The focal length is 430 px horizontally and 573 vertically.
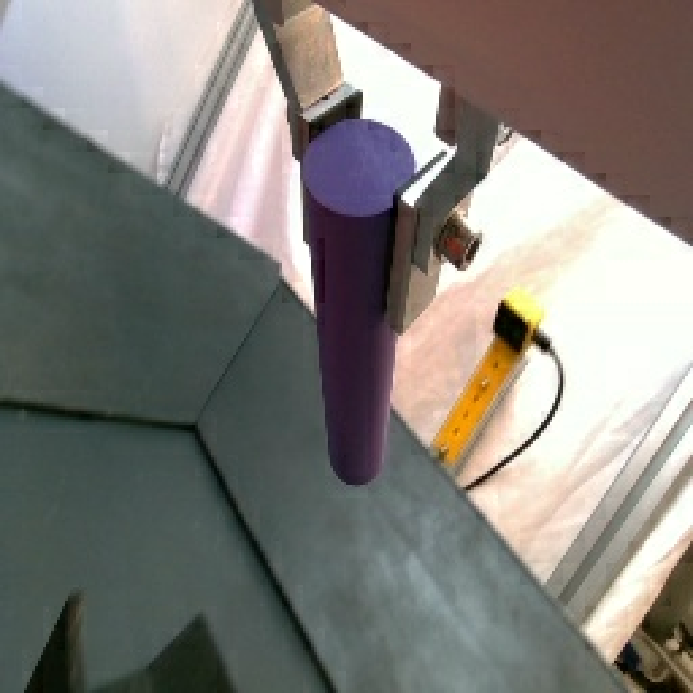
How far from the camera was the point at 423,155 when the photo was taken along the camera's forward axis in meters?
0.685

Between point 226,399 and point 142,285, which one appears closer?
point 142,285

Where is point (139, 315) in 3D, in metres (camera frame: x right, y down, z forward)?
(-0.214, -0.027, 0.454)

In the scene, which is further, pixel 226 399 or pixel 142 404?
pixel 226 399

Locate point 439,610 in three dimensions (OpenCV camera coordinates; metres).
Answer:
(0.096, 0.185, 0.398)

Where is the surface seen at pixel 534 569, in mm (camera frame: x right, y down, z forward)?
(234, 198, 502)

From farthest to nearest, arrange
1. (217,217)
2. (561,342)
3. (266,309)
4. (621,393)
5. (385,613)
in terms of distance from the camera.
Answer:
(217,217) → (266,309) → (561,342) → (621,393) → (385,613)

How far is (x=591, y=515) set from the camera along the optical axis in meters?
0.464

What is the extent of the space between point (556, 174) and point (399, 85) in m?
0.302

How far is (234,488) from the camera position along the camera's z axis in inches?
18.12

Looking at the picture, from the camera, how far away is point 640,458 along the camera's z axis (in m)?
0.437

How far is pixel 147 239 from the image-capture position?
1.536ft

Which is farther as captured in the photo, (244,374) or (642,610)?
(244,374)

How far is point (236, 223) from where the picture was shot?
2.898 feet

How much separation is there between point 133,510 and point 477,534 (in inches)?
13.15

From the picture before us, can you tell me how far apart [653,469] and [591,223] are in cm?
22.9

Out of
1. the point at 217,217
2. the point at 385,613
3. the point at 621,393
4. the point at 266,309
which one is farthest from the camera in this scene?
the point at 217,217

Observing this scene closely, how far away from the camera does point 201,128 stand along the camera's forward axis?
93.6 cm

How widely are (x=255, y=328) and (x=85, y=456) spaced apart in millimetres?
263

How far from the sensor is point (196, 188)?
3.127 ft

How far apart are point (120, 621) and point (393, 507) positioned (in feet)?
0.872

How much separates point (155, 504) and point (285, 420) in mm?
166

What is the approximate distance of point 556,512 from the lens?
49.8 centimetres
